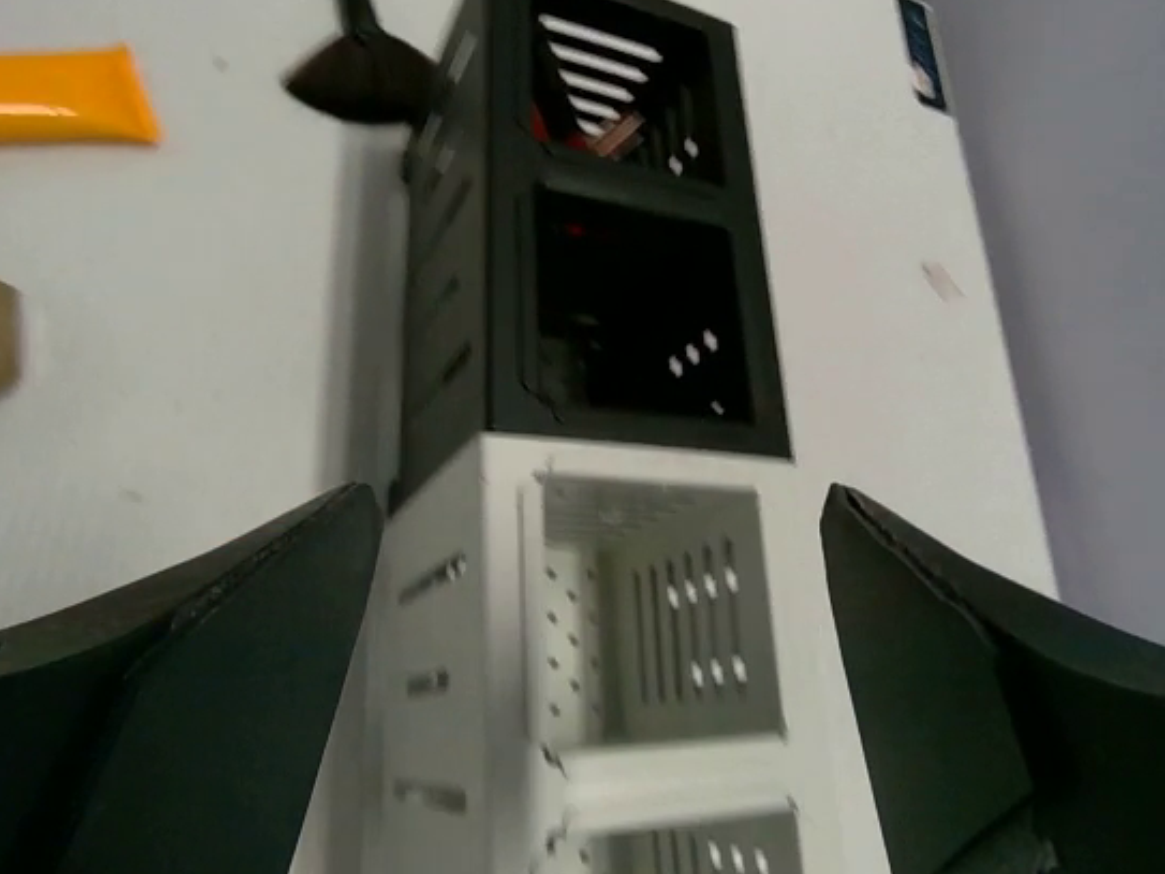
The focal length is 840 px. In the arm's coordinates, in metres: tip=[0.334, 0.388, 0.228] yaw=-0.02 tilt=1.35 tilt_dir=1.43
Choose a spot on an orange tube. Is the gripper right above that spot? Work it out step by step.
Orange tube: pixel (5, 97)
Spot straight below the gripper: (355, 659)
Offset right in the image ≈ -0.161 m
Offset up in the image ≈ 0.191 m
Image right, in the arm's axes = (cos(yaw), sin(yaw)) = (cos(-0.02), sin(-0.02)) = (1.000, -0.020)
Image up, in the arm's axes = (-sin(yaw), cos(yaw)) = (0.020, 1.000)
Move = offset right × image right + offset up × image up = -0.161 × (1.000, -0.020) + 0.191 × (0.020, 1.000) = (-0.157, 0.194) m
New position = tip + move = (0.334, 0.388) + (-0.157, 0.194) = (0.177, 0.582) m
Distance to move = √((-0.157)² + 0.194²) = 0.250 m
Lined up (within 0.02 m)? 0.250 ≥ 0.02, so no
